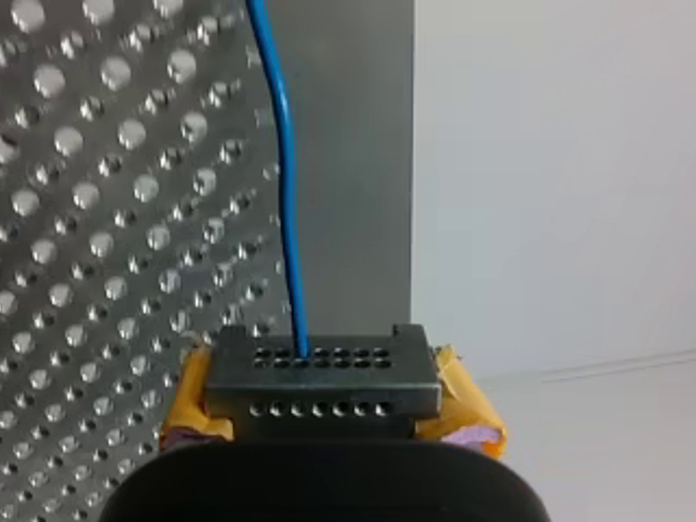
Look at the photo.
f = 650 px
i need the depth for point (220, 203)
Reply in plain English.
The estimated depth of point (220, 203) from the camera is 22.7 cm.
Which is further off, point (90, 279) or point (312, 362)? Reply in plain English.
Measured from the camera, the farther of point (90, 279) and point (312, 362) is point (90, 279).
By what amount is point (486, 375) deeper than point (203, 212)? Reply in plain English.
Relative to the camera, point (486, 375) is deeper than point (203, 212) by 93.1 cm.
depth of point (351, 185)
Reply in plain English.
Looking through the camera, point (351, 185) is about 23.1 cm away.
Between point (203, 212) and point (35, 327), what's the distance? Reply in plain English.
The real-world distance between point (203, 212) and point (35, 327) is approximately 8.1 cm.
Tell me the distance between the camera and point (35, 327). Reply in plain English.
The depth at point (35, 327) is 24.3 cm.
